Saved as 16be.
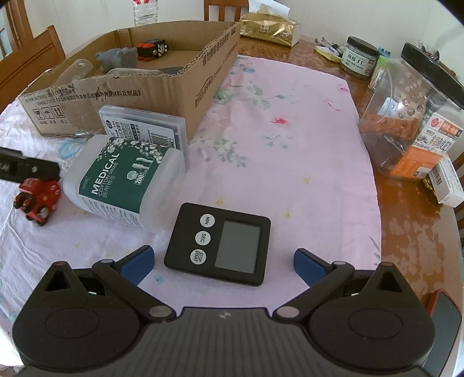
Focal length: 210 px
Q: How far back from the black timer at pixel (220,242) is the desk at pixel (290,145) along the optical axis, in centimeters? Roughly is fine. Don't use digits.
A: Six centimetres.
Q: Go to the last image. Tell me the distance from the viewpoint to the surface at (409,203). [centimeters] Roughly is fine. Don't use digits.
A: Eighteen centimetres.
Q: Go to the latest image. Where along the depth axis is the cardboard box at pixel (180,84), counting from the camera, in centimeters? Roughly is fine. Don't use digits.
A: Fourteen centimetres.
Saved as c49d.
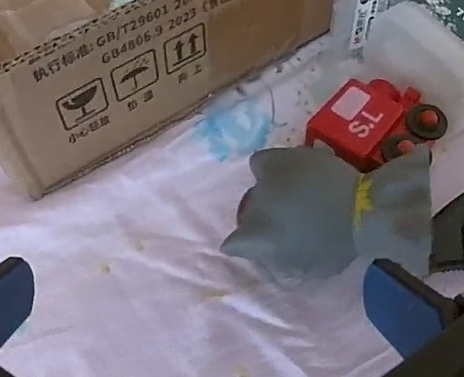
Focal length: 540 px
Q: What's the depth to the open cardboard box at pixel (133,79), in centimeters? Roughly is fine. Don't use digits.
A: Twenty centimetres.
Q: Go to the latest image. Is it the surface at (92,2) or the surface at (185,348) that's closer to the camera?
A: The surface at (185,348).
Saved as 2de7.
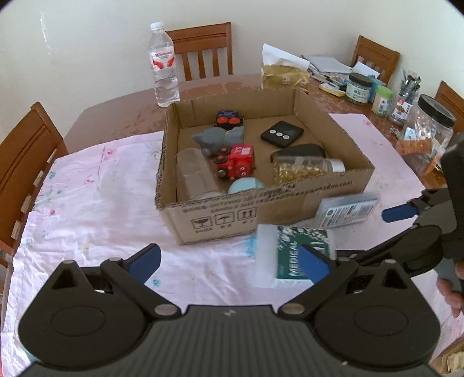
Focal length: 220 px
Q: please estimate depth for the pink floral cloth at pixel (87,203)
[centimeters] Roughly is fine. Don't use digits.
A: Thirty centimetres.
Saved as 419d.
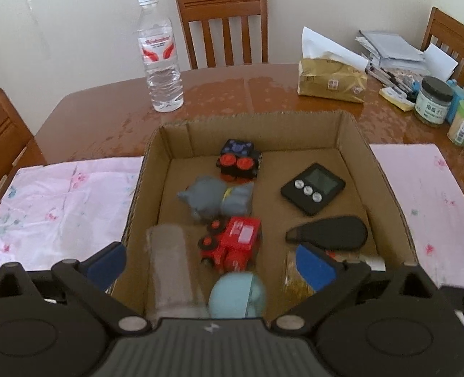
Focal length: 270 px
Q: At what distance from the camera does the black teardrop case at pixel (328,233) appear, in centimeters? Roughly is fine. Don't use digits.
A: Twenty-five centimetres.
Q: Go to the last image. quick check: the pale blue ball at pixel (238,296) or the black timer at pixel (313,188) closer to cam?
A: The pale blue ball.
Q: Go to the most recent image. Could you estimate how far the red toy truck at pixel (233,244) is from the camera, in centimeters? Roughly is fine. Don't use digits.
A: Twenty-three centimetres.
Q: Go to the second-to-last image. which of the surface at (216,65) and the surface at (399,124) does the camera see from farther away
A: The surface at (216,65).
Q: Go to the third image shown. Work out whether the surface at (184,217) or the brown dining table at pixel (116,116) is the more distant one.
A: The brown dining table at pixel (116,116).
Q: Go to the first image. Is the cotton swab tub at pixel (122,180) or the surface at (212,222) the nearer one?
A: The cotton swab tub at pixel (122,180).
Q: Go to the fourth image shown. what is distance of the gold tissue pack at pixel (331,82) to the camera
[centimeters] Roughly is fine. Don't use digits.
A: Forty-three centimetres.
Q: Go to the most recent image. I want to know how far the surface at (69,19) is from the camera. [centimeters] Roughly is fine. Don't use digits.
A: Ninety centimetres.
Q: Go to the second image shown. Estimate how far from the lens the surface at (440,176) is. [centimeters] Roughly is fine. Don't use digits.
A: Twenty-three centimetres.
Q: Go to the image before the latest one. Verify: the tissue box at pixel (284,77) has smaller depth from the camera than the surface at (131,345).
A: No.
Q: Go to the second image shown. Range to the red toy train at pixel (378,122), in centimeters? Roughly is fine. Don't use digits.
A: Twenty-one centimetres.
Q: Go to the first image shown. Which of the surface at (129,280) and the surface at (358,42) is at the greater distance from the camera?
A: The surface at (358,42).
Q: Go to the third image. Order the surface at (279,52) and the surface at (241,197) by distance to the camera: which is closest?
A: The surface at (241,197).
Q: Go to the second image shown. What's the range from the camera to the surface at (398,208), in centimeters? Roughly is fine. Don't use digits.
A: Seventeen centimetres.
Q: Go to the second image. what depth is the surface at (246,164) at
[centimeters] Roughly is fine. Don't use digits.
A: Twenty-three centimetres.
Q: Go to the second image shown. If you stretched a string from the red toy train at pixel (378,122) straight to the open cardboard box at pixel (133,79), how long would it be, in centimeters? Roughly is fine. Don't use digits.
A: Ten centimetres.
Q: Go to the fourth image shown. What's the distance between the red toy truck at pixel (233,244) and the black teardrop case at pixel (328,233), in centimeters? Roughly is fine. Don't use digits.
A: Ten centimetres.
